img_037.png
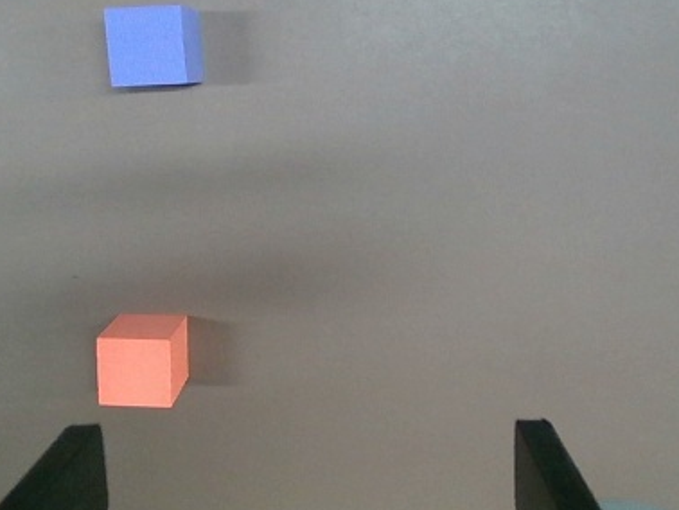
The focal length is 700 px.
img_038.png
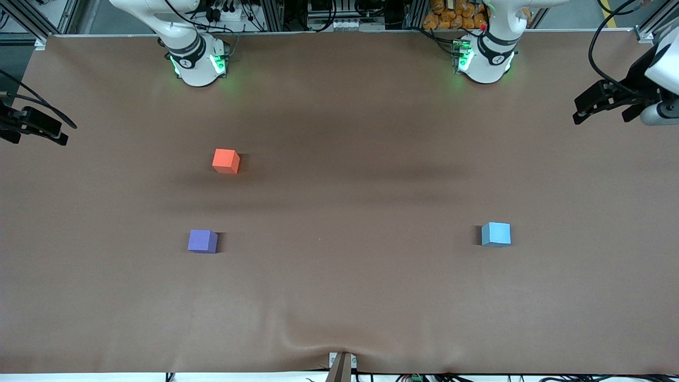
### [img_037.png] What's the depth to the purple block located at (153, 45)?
0.529 meters.

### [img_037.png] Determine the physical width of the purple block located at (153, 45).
0.074 meters.

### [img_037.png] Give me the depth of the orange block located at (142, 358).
0.572 meters.

